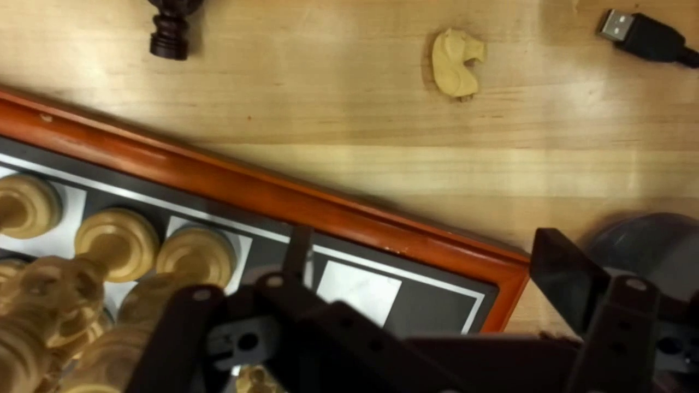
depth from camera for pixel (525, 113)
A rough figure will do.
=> Its depth is about 0.21 meters.
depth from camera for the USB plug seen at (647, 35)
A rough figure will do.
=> Its depth is about 0.20 meters.
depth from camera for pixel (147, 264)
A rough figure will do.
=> Its depth is about 0.19 meters.
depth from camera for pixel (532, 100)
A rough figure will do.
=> Its depth is about 0.21 meters.
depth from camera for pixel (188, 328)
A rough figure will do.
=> Its depth is about 0.09 meters.
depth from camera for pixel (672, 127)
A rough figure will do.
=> Its depth is about 0.22 meters.
